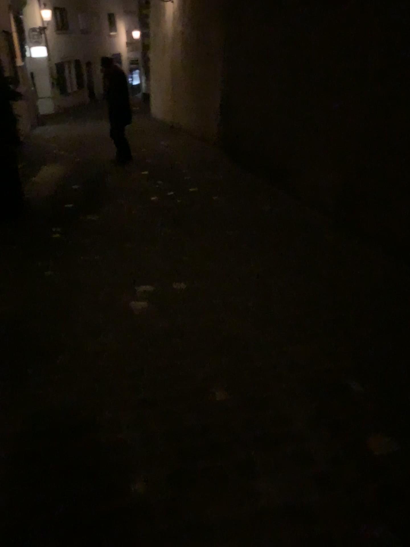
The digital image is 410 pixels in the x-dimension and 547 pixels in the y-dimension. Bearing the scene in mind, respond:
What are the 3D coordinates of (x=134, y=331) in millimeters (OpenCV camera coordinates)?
(-386, 353, 2521)

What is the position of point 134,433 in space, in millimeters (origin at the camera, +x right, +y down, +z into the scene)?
(-273, 653, 1784)

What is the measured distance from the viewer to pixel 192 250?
365 centimetres

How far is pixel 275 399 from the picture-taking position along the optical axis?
198 centimetres

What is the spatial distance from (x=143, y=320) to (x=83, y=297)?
527 millimetres

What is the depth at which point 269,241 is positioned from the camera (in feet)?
12.3

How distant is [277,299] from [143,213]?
2.13m

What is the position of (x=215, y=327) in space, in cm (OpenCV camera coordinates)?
(7, 33, 255)

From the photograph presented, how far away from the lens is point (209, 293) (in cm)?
294

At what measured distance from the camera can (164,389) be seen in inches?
80.7

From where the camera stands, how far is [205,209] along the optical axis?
4.68 m

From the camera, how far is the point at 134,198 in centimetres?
495

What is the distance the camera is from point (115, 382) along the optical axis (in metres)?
2.09

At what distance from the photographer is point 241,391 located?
6.68 feet
